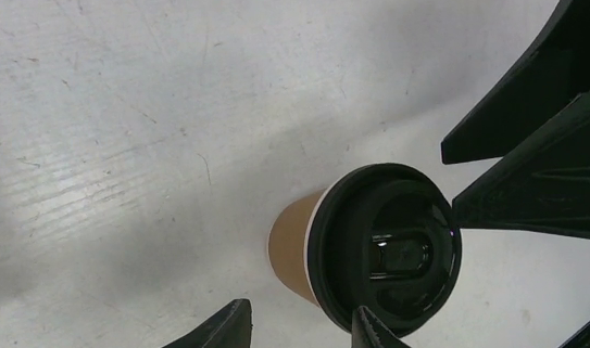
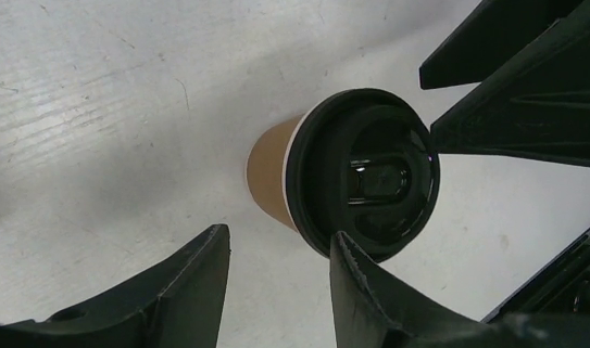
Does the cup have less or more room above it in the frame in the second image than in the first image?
less
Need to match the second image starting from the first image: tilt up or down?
down
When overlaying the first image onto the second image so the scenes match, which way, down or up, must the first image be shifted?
up
